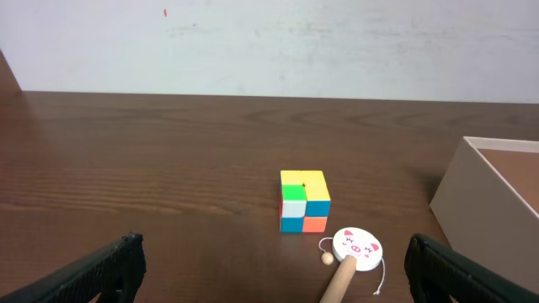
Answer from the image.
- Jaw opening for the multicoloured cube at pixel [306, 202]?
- ~4.9 cm
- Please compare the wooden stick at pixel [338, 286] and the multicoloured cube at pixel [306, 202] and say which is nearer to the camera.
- the wooden stick
